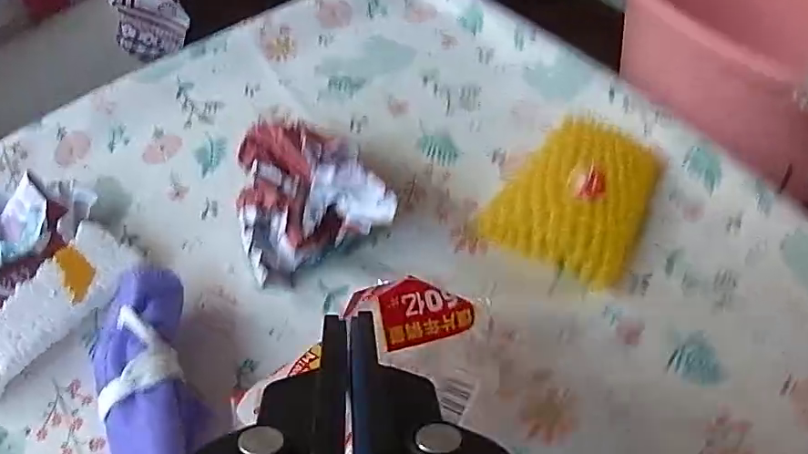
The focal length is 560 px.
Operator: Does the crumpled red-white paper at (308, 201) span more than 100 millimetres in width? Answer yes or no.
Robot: no
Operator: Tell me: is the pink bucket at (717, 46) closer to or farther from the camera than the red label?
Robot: farther
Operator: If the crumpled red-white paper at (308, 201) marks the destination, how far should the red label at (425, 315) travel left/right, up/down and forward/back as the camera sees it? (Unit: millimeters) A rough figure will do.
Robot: left by 34, up by 26, forward by 82
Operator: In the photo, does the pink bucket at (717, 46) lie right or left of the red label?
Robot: right
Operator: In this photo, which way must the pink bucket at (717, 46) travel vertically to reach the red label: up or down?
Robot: down
